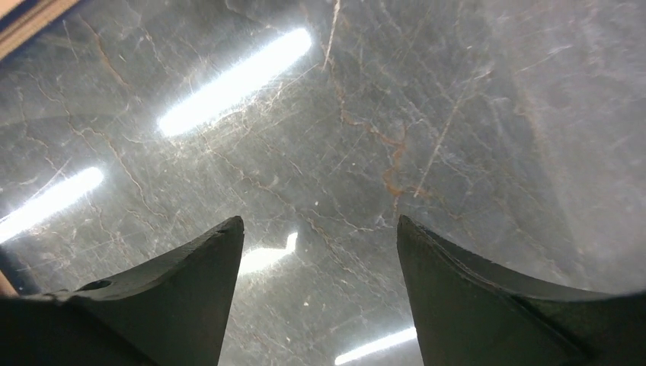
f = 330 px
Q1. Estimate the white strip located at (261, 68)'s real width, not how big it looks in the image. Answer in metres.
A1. 0.017 m or so.

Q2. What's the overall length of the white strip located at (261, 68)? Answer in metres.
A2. I'd guess 0.101 m.

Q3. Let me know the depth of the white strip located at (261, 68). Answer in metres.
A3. Maybe 0.187 m.

